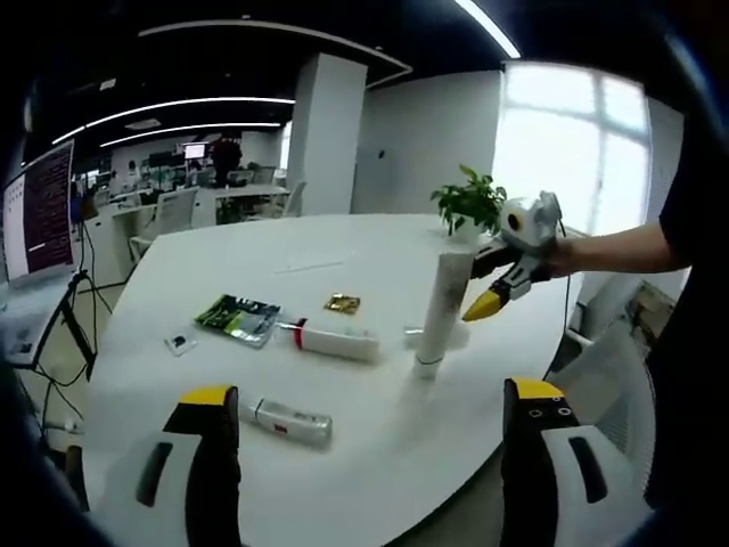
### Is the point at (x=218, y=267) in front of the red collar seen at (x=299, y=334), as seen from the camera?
nope

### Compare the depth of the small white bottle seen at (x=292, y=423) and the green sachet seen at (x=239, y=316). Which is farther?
green sachet

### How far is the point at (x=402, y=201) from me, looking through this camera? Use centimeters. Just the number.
335.0

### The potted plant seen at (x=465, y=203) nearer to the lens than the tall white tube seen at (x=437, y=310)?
nope

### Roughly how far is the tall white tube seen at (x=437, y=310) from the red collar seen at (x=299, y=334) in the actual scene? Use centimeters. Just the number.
20.5

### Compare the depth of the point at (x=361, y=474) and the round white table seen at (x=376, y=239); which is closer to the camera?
point at (x=361, y=474)

